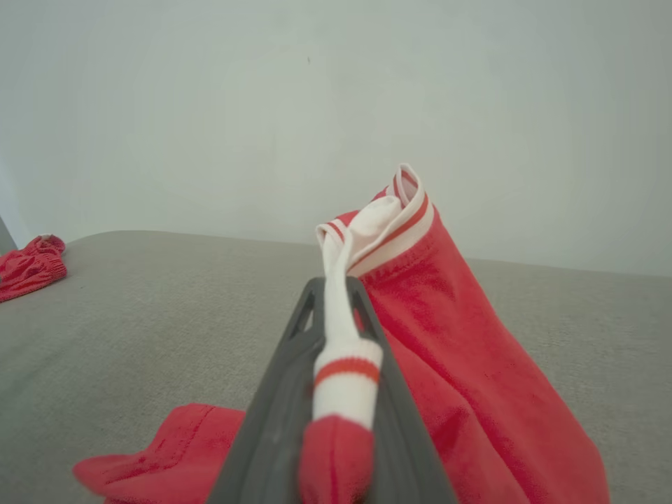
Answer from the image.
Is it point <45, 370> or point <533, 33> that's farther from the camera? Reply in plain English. In this photo, of point <45, 370> and point <533, 33>, the more distant one is point <533, 33>.
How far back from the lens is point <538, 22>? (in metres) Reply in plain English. Relative to the camera, point <538, 22> sits at a depth of 0.391 m.
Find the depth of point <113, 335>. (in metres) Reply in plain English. Measured from the camera, point <113, 335> is 0.313 m away.
